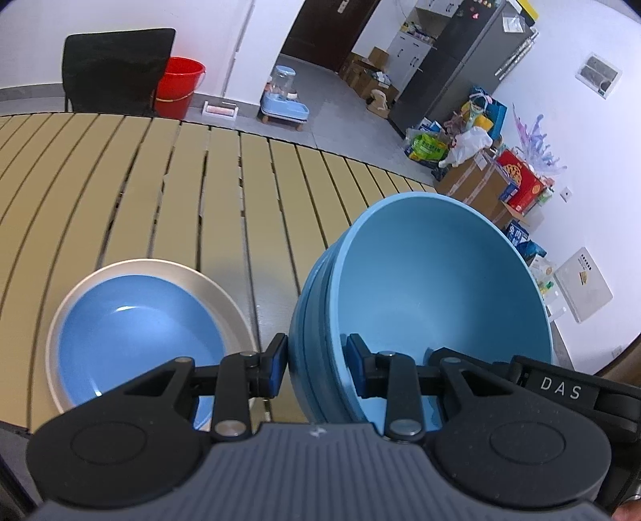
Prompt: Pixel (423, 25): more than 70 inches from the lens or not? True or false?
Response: True

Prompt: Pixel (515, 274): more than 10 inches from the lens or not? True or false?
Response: False

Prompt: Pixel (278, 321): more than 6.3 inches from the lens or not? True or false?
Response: True

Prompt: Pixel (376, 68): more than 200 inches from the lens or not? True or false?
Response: False

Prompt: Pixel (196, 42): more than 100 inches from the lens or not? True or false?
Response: False

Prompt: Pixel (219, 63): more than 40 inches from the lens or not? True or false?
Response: True

